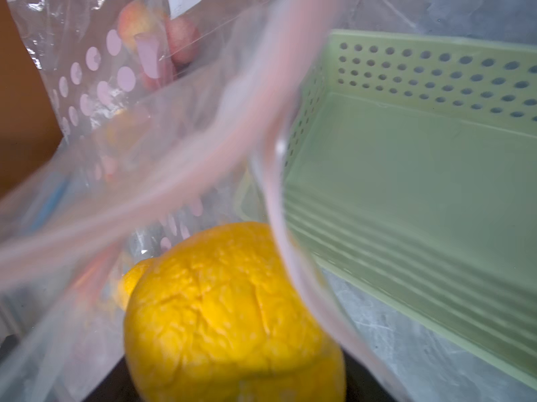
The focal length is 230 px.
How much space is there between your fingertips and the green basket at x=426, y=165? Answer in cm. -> 26.1
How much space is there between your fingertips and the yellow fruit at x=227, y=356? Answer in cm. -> 4.1
